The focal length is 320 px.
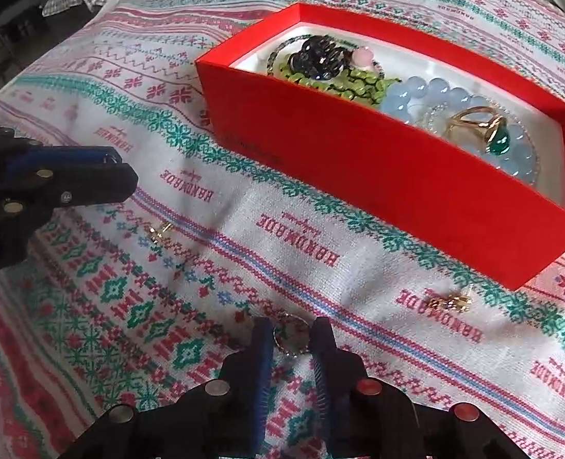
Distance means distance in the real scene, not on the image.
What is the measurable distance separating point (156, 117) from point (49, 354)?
6.19 inches

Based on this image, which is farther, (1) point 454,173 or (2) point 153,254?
(2) point 153,254

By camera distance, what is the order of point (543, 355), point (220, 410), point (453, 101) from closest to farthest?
point (220, 410) < point (543, 355) < point (453, 101)

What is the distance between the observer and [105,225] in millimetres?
159

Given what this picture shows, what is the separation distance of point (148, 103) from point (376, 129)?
0.548 ft

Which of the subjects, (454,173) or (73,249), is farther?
(73,249)

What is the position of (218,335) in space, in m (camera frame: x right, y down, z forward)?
(-0.027, 0.044, 0.125)

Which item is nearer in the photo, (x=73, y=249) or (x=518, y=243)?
(x=518, y=243)

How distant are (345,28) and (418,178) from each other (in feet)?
0.402

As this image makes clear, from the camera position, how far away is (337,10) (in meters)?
0.164

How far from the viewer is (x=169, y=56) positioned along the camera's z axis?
223 millimetres

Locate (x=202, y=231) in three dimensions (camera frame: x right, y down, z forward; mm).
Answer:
(-39, 1, 151)

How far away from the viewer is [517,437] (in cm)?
8.7

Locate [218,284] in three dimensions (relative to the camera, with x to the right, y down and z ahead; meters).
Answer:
(-0.028, 0.024, 0.137)

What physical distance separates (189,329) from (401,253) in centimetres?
9.8

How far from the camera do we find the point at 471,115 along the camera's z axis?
0.126 m

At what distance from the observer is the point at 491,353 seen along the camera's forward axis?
10.8cm

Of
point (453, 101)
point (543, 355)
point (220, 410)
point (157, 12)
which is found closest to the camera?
point (220, 410)

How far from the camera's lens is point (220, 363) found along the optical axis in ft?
0.389

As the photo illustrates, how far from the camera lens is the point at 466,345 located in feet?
0.368

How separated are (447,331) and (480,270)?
0.113 ft

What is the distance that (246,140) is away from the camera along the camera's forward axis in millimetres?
162

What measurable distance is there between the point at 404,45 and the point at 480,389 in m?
0.186
